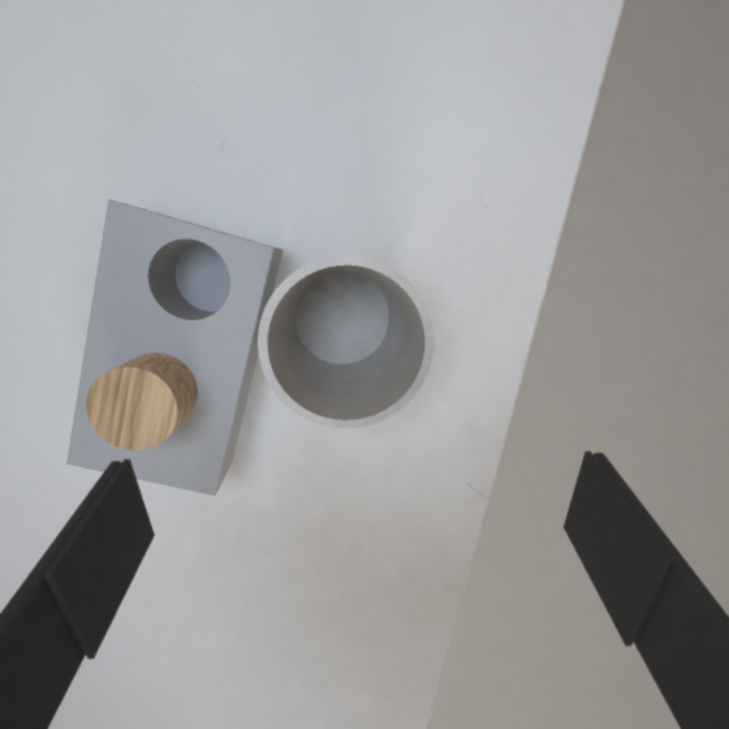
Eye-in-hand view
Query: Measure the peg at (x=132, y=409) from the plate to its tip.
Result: ~24 millimeters.
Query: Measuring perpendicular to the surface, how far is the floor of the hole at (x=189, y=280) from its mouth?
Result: ~29 millimeters.
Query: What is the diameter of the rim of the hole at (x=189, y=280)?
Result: ~30 millimeters.
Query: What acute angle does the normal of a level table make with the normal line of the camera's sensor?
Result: ~14°.
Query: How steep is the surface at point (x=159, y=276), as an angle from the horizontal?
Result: ~90°.
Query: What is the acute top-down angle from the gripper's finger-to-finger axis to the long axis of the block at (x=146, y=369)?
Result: ~73°.
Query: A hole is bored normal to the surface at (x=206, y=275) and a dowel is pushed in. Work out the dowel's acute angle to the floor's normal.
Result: ~0°.
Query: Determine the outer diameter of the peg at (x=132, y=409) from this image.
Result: ~30 millimeters.
